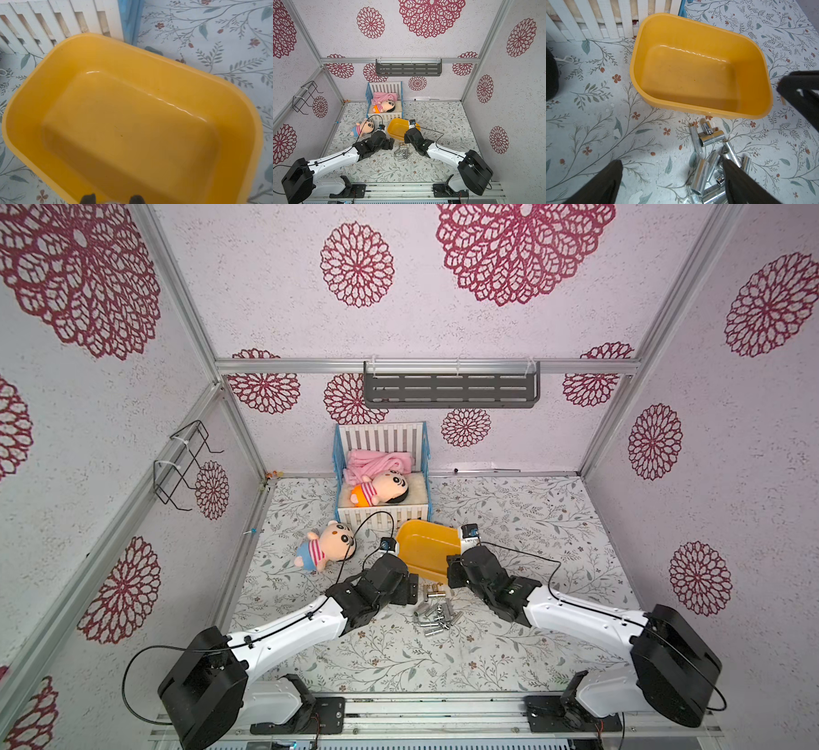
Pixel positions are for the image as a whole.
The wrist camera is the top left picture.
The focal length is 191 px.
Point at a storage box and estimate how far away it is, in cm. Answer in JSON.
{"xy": [130, 132], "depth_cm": 24.5}
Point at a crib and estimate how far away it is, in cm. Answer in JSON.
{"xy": [48, 18], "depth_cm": 26.9}
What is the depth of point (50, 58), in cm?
24.9
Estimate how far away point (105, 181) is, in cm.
22.5
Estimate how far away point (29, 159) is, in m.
0.190
